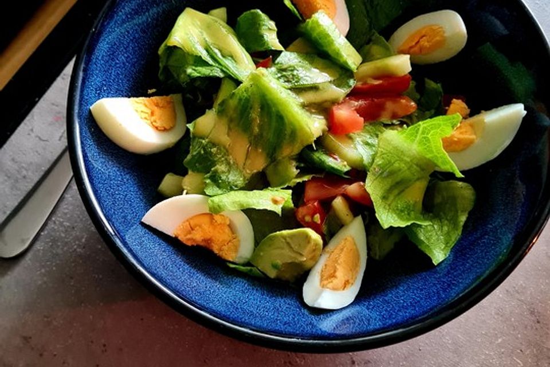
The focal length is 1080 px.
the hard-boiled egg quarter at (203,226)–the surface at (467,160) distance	14 cm
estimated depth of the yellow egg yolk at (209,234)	52 cm
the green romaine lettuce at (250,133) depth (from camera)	53 cm
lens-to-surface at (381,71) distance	57 cm
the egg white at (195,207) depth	52 cm
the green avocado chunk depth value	52 cm
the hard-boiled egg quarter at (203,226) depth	52 cm
